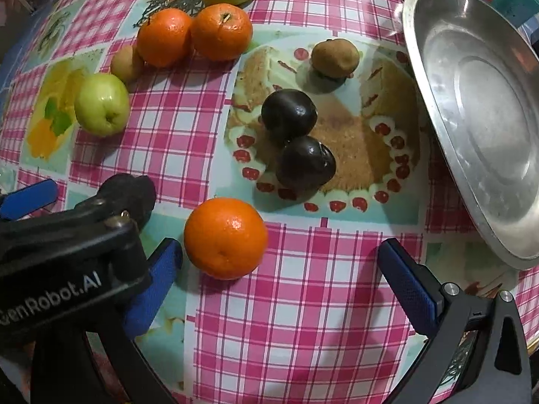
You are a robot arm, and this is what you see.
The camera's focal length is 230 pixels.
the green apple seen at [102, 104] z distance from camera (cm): 9.3
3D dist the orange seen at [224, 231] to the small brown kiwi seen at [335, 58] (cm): 10.0
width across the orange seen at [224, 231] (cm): 3.6
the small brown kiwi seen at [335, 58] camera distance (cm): 10.8
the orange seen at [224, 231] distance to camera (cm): 8.8
